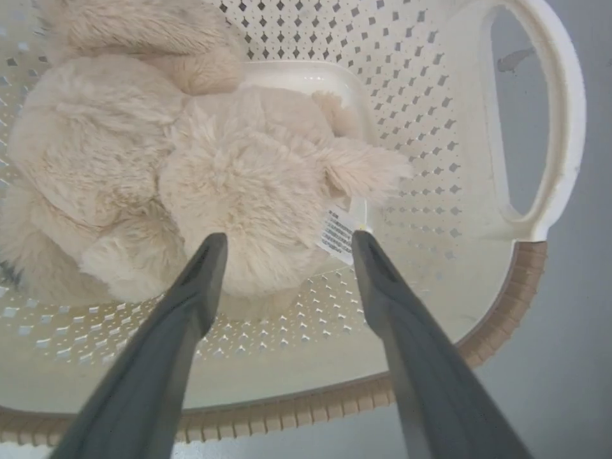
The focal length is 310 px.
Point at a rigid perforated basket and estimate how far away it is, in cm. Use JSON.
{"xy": [566, 127], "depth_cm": 11.3}
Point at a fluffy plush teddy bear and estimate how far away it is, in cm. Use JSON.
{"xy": [106, 139], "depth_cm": 15.5}
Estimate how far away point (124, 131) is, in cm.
15.7
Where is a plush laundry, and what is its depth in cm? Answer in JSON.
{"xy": [226, 172], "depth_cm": 15.6}
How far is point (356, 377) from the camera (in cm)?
14.1
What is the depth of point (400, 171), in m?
0.162
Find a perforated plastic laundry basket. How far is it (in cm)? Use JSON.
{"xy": [431, 127], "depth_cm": 18.9}
